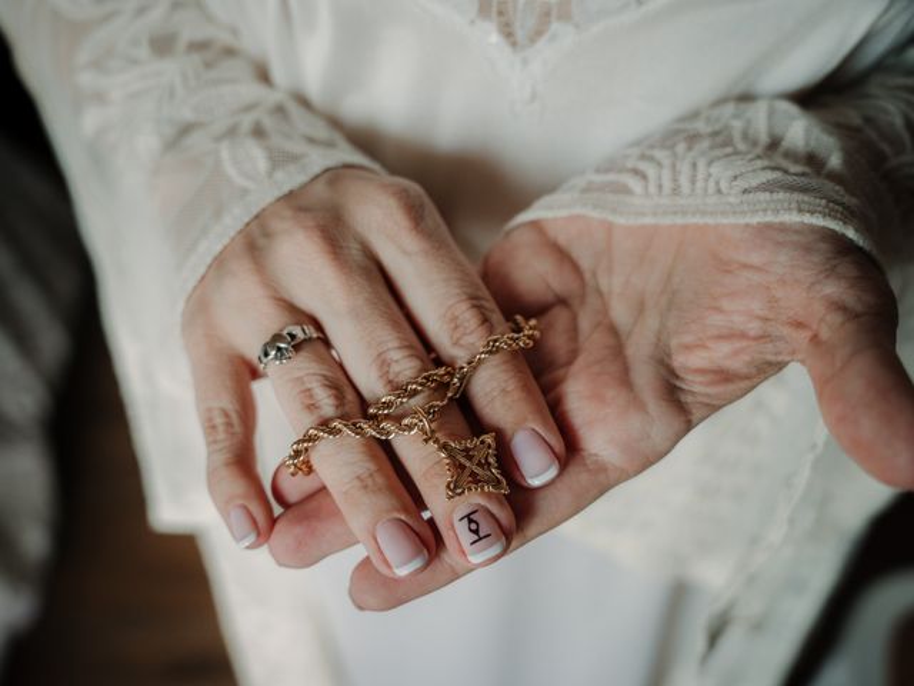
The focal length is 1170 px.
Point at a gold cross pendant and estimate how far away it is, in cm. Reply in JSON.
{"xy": [473, 466], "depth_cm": 30.9}
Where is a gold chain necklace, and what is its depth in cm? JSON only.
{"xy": [422, 419], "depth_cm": 31.4}
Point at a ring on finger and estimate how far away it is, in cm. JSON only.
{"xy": [289, 343], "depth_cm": 32.6}
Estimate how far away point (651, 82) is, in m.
0.35
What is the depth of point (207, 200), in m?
0.35
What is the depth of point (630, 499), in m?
0.40
